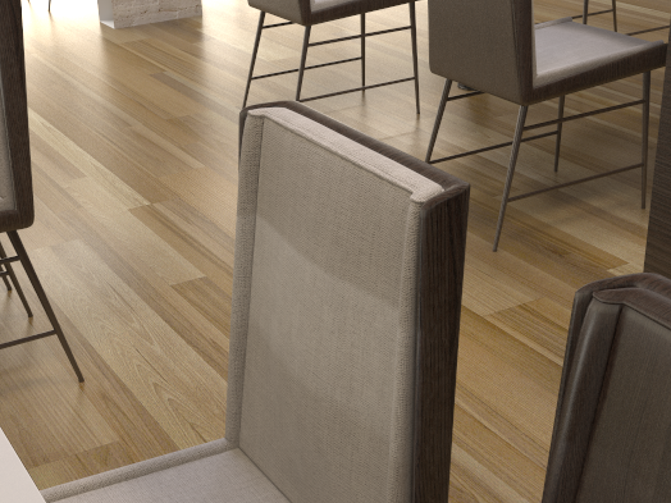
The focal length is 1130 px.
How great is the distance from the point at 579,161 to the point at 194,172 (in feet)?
4.11

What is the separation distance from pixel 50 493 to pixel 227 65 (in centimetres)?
378

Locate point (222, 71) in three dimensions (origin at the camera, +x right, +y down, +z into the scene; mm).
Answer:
(-487, -773, 4876)

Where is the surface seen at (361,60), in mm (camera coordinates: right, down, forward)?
(100, -745, 4480)

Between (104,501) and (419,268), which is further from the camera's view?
(104,501)

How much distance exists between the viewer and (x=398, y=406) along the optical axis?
3.56ft

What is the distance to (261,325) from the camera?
1344 mm

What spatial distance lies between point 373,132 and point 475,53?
104 centimetres

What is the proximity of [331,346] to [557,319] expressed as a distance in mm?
1640

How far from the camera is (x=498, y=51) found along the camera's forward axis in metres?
2.96

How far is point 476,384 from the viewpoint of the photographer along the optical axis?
247 centimetres

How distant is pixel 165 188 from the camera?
3.60 metres

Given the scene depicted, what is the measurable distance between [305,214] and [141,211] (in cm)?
230

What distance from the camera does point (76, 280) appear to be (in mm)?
2990

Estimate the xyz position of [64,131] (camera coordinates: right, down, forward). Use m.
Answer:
(-1.00, -0.45, 4.17)

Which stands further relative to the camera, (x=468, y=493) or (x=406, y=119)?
(x=406, y=119)

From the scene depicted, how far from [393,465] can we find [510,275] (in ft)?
6.24

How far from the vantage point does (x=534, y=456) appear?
2.22 metres

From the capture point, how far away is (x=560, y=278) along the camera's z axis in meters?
2.94

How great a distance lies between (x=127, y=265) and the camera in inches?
121

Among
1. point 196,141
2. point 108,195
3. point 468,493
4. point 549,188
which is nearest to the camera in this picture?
point 468,493

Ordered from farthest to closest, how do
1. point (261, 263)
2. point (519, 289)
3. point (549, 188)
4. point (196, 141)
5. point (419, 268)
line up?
point (196, 141) → point (549, 188) → point (519, 289) → point (261, 263) → point (419, 268)

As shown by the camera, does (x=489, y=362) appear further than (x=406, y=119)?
No
